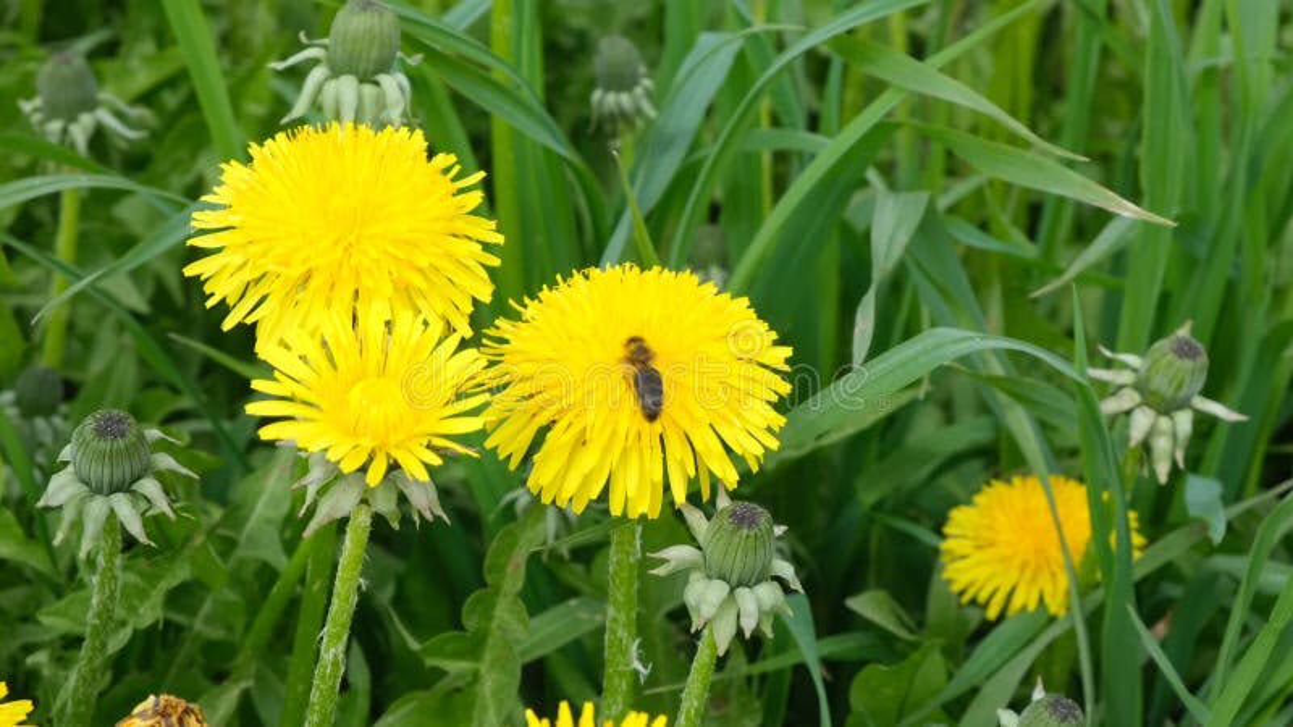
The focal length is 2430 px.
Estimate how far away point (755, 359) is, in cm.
37.5
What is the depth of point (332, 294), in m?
0.373
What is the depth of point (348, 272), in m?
0.371
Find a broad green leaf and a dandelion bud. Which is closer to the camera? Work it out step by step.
Broad green leaf: at (886, 383), depth ≈ 40.9 cm
Dandelion bud: at (621, 84), depth ≈ 52.6 cm
Comparison: 40.9 < 52.6
Closer: broad green leaf
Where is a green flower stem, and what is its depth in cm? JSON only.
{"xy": [621, 622], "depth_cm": 39.8}
